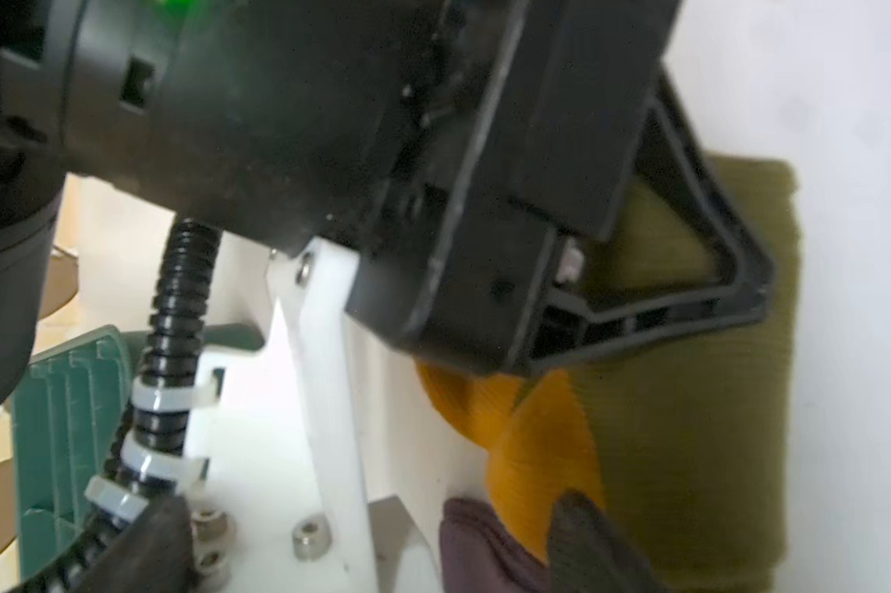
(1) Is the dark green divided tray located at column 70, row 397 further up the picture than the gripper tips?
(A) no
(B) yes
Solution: (B)
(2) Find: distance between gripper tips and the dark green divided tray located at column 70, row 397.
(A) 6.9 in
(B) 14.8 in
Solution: (B)
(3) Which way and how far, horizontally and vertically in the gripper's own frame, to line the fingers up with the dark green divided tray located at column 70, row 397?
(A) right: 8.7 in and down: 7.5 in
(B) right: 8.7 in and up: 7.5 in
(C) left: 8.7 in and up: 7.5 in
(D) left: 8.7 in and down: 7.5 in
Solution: (D)
